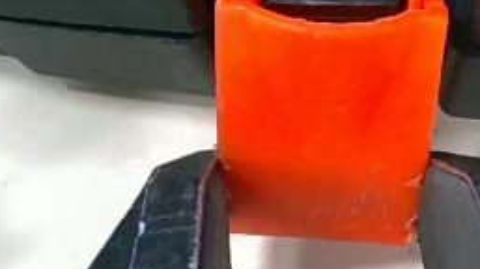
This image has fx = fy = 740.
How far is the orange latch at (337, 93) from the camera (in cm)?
9.5
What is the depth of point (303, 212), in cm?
10.7
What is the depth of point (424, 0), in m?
0.09
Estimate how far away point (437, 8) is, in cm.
9.1
